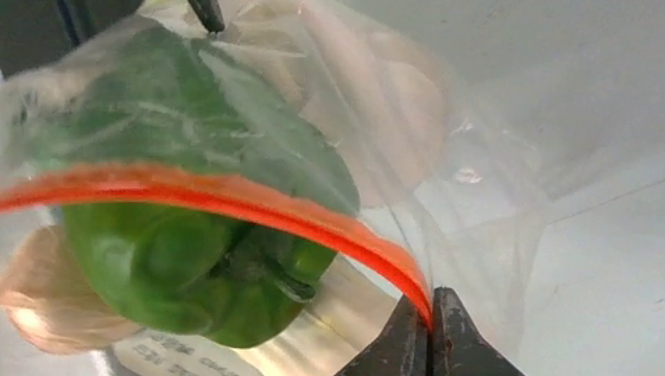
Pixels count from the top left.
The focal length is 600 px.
Under 80 cm from the camera, point (605, 152)? True or false? Answer: True
What's the distance from my viewpoint to point (529, 348)? A rough figure will do. Answer: 35 cm
Is point (607, 231) at a shallower depth than point (306, 290)? True or false? Answer: False
Tell me how far into the scene point (488, 70) sits, measured from the camera. A rough figure will do. Answer: 35 cm
What is the depth value of point (467, 213)? A rough figure will do. Answer: 36 cm
